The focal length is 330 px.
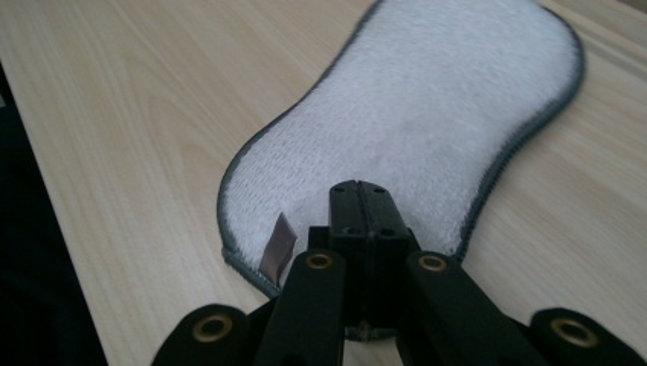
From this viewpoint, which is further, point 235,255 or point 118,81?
point 118,81

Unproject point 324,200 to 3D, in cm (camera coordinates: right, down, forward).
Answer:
(0.0, 0.6, 12.1)

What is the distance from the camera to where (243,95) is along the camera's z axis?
172 millimetres

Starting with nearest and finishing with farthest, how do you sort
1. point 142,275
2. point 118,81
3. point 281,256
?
point 281,256, point 142,275, point 118,81

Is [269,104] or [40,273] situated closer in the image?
[269,104]

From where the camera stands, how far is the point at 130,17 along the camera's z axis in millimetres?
216

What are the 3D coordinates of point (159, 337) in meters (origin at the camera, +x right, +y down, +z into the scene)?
(-0.064, 0.061, 0.129)

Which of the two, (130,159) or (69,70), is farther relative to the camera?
(69,70)

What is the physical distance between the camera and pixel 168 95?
181 mm

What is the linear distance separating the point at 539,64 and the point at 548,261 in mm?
89

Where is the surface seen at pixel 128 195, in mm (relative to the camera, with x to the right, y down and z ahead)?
(-93, 6, 158)

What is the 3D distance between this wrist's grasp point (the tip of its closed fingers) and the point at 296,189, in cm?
2.4

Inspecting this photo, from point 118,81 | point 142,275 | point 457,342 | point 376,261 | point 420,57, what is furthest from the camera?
point 118,81

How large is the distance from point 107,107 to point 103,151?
0.030 meters

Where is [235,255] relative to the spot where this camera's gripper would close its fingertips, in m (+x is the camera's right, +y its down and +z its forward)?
(-0.042, 0.021, 0.015)

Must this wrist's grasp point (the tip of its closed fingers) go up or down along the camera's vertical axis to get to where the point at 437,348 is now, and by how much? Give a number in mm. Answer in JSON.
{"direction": "down", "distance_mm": 20}

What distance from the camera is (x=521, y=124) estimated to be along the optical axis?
0.138 m

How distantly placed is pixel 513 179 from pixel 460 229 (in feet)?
0.103

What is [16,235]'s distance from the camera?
0.739ft

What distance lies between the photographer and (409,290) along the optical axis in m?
0.067

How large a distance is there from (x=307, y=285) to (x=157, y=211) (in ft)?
0.382

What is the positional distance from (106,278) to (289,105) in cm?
11.3

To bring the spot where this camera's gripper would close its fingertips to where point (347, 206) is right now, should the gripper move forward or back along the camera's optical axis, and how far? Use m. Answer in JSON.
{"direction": "back", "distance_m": 0.024}

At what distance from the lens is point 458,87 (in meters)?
0.151

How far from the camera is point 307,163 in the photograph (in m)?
0.133

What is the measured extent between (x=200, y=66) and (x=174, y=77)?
1.6cm

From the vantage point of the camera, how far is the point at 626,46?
145 millimetres
